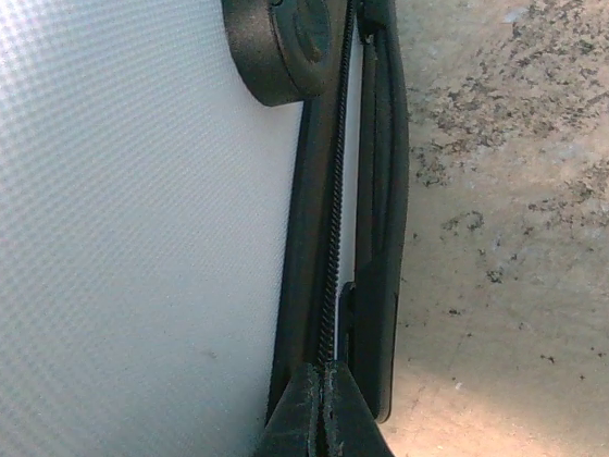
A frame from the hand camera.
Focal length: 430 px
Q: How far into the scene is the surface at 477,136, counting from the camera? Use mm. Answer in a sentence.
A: The distance between the lens and the surface at 477,136 is 235 mm.
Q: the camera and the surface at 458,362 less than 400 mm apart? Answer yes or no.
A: Yes
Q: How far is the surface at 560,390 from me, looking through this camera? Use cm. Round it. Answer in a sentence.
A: The camera sees the surface at 560,390 at a depth of 18 cm.
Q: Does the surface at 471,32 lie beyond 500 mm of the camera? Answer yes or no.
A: No
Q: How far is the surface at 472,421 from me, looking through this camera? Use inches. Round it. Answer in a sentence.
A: The camera is separated from the surface at 472,421 by 7 in.
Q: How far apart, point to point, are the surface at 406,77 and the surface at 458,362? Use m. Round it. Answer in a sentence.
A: The actual distance between the surface at 406,77 and the surface at 458,362 is close to 0.17 m.
